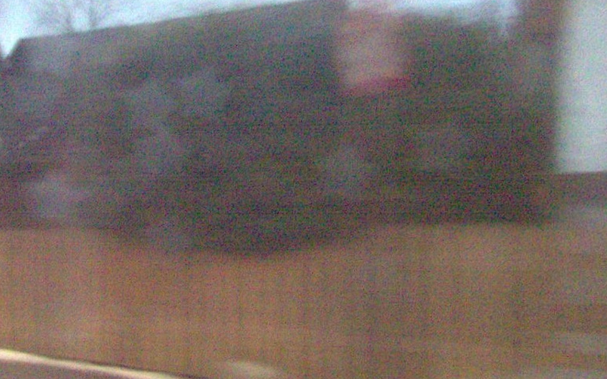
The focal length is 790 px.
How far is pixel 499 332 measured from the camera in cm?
527

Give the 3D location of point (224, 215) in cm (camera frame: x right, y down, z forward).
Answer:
(-60, 19, 604)

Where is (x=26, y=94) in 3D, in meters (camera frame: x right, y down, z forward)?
(-9.93, -3.44, 27.49)

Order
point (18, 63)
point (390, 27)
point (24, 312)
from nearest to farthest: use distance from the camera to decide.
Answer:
1. point (390, 27)
2. point (24, 312)
3. point (18, 63)

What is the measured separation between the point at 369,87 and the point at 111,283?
280cm

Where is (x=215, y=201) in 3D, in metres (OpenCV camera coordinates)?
(-0.67, 0.09, 6.09)

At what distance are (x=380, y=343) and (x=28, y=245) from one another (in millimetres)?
3536

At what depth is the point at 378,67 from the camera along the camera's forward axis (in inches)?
224

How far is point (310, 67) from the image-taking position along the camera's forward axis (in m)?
5.87

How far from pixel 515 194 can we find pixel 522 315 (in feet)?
4.39

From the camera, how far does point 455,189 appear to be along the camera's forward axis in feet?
19.5

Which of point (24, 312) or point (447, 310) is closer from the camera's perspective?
point (447, 310)

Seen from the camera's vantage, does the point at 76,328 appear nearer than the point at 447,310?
No

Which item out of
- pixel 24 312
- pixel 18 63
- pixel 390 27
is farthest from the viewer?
pixel 18 63

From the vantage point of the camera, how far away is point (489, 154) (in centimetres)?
605

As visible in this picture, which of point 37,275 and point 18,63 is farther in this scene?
point 18,63

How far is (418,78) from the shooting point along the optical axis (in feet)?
19.6

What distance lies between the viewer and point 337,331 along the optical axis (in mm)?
5800

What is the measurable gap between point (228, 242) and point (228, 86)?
115 centimetres

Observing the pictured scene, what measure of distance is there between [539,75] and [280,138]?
6.99 feet

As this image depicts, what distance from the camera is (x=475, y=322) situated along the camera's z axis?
537cm

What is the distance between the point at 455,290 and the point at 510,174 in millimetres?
1138

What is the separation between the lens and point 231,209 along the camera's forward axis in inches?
237
